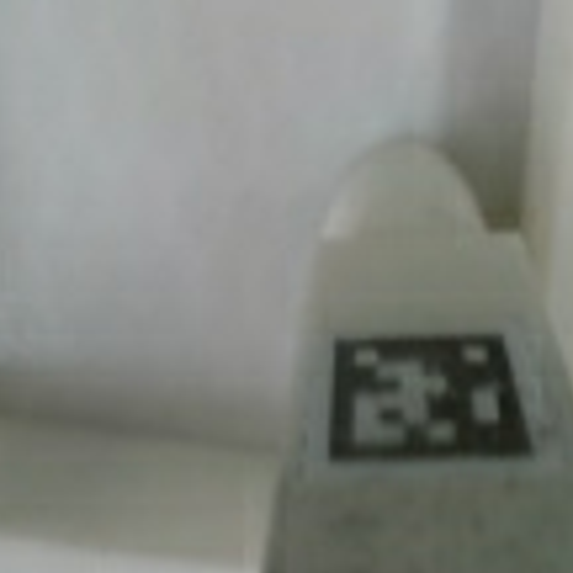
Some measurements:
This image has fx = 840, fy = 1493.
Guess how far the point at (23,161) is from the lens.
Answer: 15.1 cm
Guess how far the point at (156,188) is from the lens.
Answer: 15.0 cm
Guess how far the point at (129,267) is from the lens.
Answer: 15.3 cm
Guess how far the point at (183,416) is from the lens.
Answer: 15.7 cm
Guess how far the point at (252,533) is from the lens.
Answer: 13.8 cm
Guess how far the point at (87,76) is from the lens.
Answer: 14.8 cm
